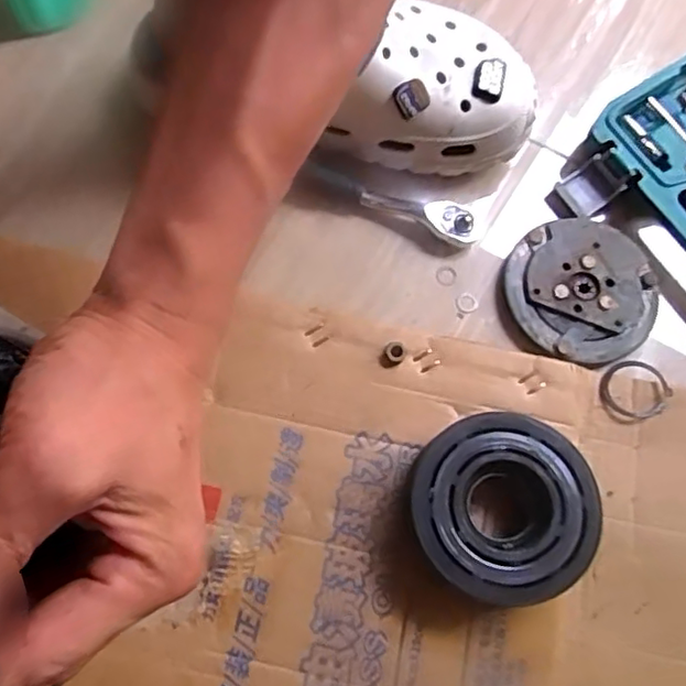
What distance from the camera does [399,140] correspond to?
0.439m

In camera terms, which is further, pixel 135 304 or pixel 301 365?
pixel 301 365

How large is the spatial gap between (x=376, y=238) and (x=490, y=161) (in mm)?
92

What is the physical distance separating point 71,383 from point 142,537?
0.048 m

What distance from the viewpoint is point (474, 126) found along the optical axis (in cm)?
44.0

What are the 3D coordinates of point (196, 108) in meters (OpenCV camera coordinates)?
(-0.045, -0.072, 0.204)

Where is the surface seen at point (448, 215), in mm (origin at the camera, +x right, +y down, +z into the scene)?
(70, -85, 451)

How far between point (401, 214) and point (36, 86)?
277 mm

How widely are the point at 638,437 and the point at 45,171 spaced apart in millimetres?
427

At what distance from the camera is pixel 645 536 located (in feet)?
1.311

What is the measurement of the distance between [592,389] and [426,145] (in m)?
0.190

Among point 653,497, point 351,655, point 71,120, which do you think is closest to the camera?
point 351,655

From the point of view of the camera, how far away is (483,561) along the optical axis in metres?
0.350

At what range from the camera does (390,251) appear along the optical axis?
1.509 ft

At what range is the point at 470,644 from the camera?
0.369 metres

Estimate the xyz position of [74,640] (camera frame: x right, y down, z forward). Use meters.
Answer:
(-0.074, 0.082, 0.173)

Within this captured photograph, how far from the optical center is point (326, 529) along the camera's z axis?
384mm

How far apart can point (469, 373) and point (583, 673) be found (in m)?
0.181

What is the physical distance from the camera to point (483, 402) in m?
0.414

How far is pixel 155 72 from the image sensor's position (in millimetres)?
436

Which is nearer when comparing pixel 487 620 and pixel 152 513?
pixel 152 513

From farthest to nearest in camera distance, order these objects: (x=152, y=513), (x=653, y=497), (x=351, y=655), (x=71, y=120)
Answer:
(x=71, y=120)
(x=653, y=497)
(x=351, y=655)
(x=152, y=513)

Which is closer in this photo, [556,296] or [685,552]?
[685,552]
